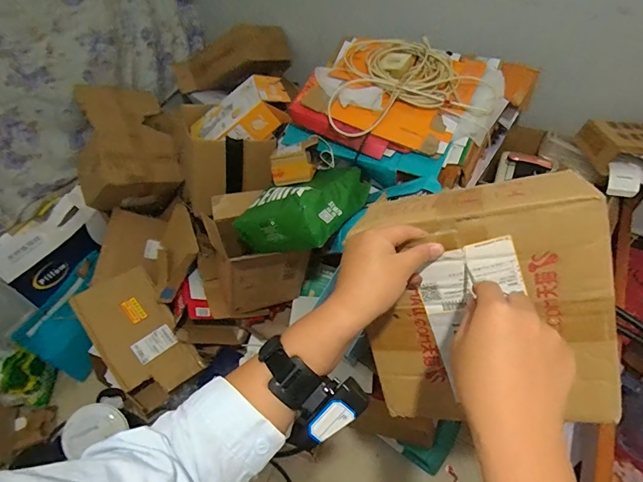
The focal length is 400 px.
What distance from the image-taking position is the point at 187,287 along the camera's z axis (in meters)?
1.264

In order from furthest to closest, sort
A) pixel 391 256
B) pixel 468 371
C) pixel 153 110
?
1. pixel 153 110
2. pixel 391 256
3. pixel 468 371

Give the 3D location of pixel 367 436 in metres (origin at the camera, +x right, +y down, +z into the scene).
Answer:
(0.140, 0.601, 1.216)

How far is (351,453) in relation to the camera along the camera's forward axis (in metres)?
1.212

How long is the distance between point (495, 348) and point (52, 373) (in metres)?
1.585

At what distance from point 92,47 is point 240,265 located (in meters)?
0.978

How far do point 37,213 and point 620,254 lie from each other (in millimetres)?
1938

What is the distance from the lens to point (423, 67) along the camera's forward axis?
1.123 m

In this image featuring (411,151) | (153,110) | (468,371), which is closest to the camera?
(468,371)

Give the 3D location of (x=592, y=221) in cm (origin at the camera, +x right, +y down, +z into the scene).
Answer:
(23.5, -1.7, 34.4)

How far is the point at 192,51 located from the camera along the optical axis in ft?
5.674

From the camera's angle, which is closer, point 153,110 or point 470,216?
point 470,216

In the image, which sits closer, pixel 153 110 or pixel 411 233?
pixel 411 233

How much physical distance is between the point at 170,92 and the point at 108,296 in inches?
37.10

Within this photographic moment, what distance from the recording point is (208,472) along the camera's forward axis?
306 millimetres

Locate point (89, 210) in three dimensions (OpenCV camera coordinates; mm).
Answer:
(-827, -109, 1414)

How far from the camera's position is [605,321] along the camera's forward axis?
1.194 feet

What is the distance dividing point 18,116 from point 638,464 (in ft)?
6.744

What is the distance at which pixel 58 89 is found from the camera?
1410mm

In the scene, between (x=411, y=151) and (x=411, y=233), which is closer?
(x=411, y=233)

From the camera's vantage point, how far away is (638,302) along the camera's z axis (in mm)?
1421

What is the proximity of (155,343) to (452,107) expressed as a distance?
3.674 feet

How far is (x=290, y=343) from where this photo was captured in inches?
13.48
